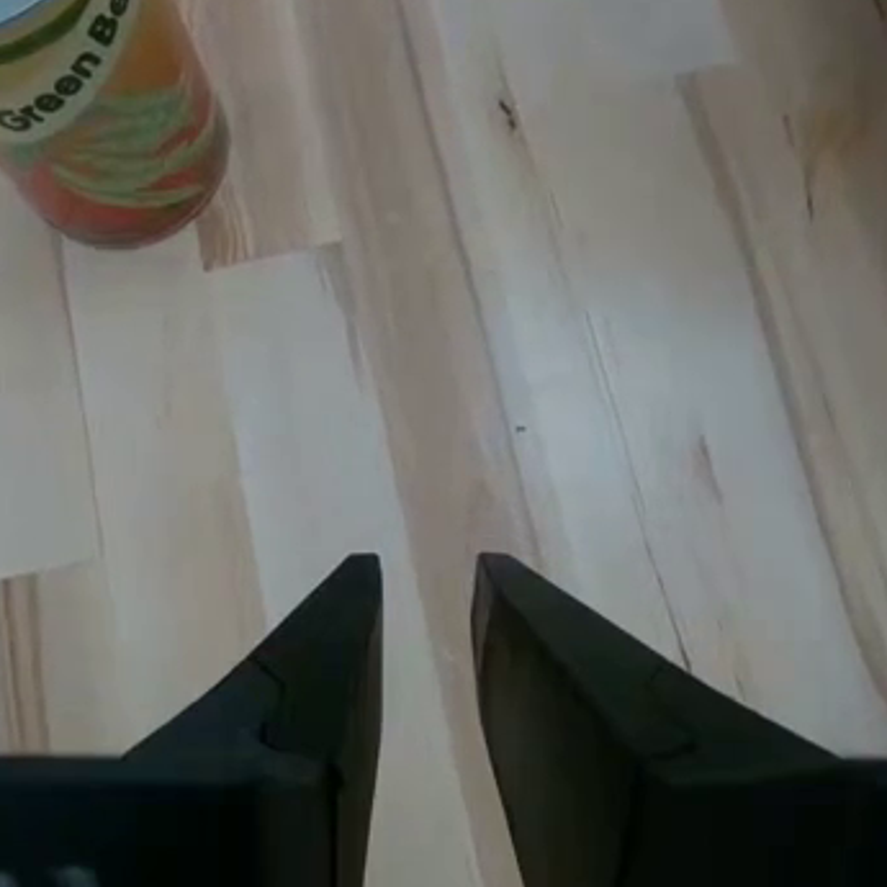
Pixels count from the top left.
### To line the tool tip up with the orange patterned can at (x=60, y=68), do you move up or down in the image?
up

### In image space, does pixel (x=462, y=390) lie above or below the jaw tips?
above

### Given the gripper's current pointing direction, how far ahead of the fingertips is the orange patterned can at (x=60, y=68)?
0.10 meters

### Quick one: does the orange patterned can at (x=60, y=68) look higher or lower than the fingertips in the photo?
higher

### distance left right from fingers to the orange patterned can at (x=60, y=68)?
0.07 meters to the left

